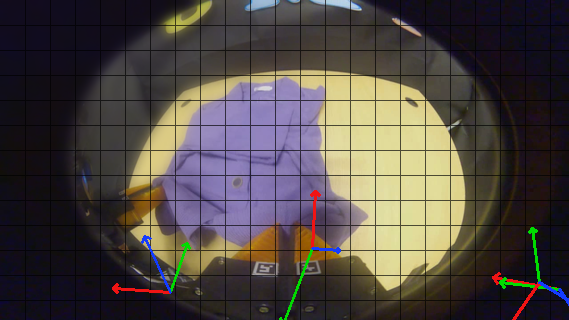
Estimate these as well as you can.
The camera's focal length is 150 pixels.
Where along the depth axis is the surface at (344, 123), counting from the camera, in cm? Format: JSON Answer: {"result_cm": 29.0}
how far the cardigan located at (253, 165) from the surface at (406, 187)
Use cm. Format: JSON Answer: {"result_cm": 30.5}
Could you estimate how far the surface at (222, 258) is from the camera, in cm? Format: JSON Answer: {"result_cm": 6.5}
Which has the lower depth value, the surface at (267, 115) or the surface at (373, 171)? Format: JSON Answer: {"result": "surface at (373, 171)"}
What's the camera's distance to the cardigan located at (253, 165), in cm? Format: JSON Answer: {"result_cm": 25.3}
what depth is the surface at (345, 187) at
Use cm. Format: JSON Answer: {"result_cm": 22.5}
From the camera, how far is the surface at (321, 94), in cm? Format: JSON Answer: {"result_cm": 30.2}
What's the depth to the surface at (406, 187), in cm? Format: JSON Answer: {"result_cm": 20.1}
